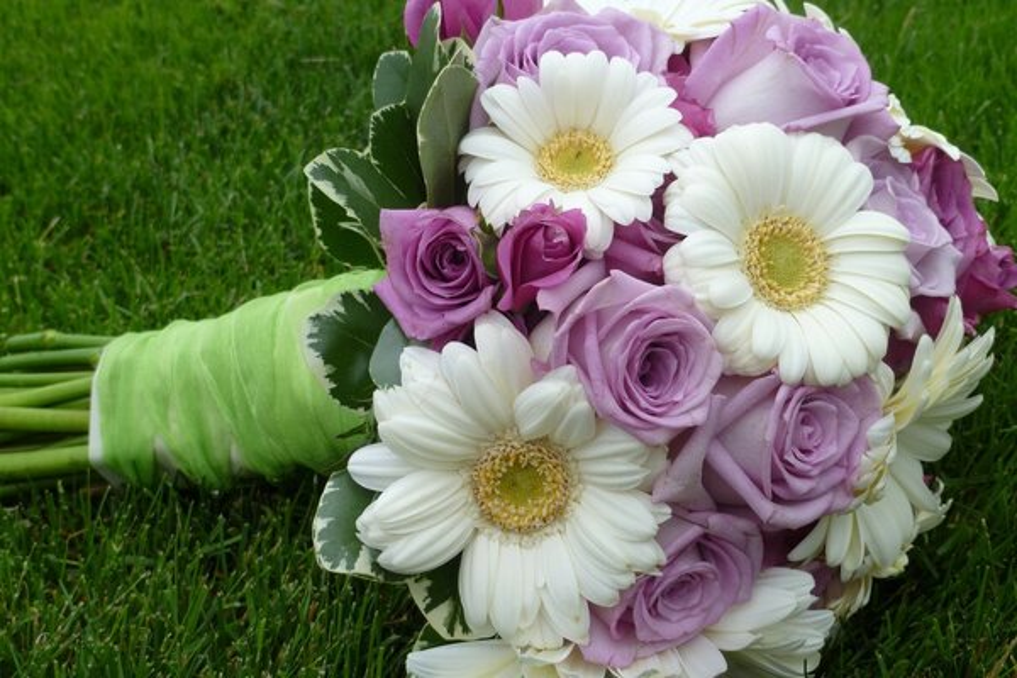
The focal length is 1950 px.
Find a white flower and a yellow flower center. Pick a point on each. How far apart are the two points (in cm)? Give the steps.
White flower: pixel (509, 487), depth: about 56.0 cm
Yellow flower center: pixel (522, 483), depth: about 55.9 cm
Difference in the image plane: about 0.4 cm
Depth difference = 56.0 - 55.9 = 0.1 cm
Straight-line distance = sqrt(difference in the image plane^2 + depth difference^2) = sqrt(0.4^2 + 0.1^2) = 0.4 cm
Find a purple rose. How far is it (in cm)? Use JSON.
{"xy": [775, 450], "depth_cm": 54.8}
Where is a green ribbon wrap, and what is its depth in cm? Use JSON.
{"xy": [227, 394], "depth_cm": 70.1}
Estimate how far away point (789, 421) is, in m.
0.544
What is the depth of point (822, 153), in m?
0.570
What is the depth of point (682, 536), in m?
0.555
